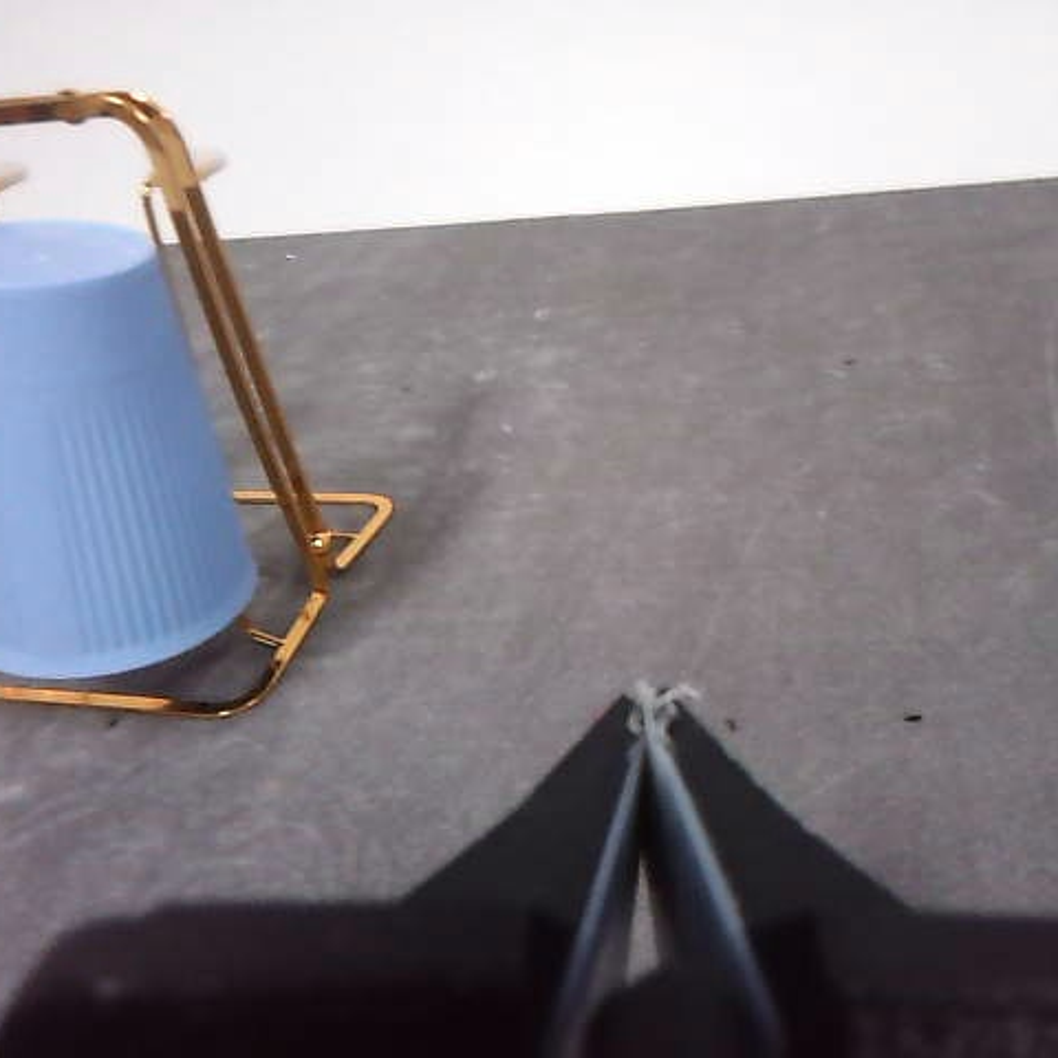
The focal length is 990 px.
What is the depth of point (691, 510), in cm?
39.3
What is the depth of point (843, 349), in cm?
50.0
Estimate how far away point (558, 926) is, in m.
0.070
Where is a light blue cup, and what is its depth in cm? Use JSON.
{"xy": [98, 552], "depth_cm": 26.3}
